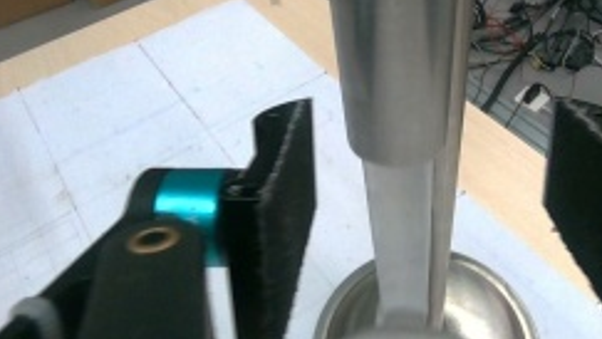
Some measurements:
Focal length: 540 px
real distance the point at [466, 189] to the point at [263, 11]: 35.8 cm
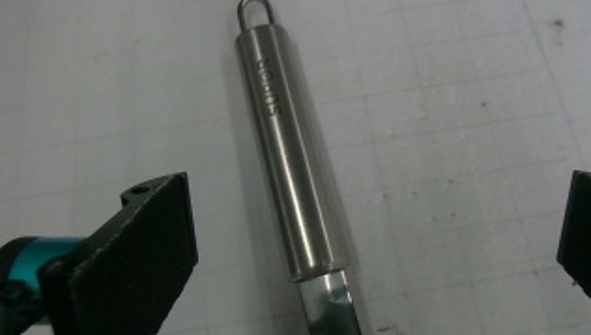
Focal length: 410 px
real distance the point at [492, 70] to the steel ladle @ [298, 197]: 9.6 cm
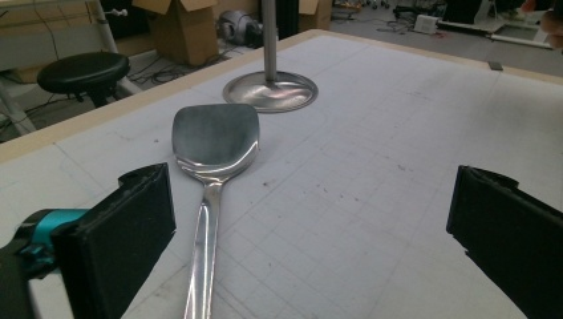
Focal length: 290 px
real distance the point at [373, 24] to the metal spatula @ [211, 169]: 376.4 cm
